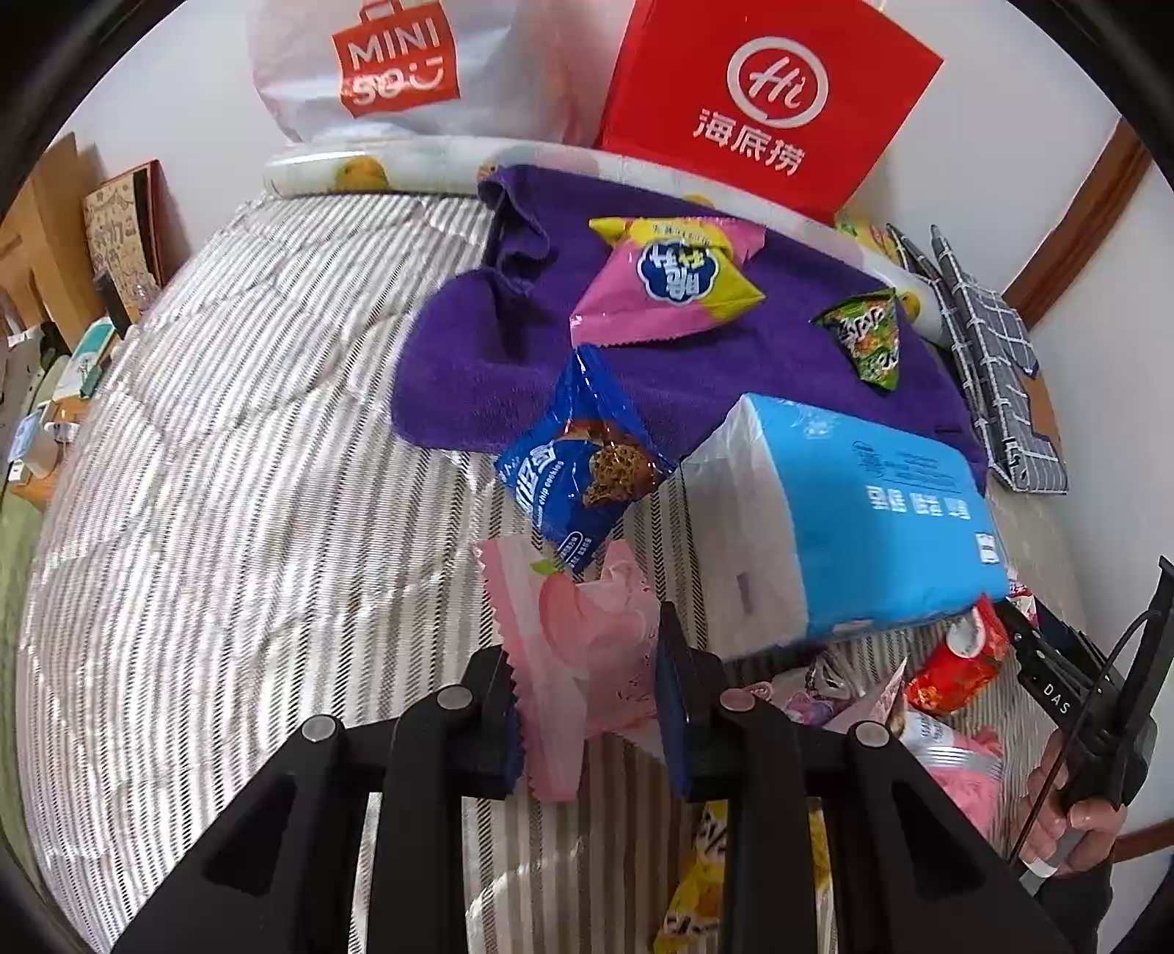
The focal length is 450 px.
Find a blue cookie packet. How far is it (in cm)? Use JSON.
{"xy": [587, 476], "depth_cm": 14.6}
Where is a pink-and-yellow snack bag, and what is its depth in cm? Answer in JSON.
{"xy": [667, 285], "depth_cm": 19.7}
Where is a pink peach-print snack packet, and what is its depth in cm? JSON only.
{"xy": [580, 646], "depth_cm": 10.0}
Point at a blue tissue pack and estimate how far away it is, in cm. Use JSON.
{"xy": [866, 514], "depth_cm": 13.3}
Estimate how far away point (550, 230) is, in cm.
25.8
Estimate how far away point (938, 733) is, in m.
0.13
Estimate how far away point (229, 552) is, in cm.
12.8
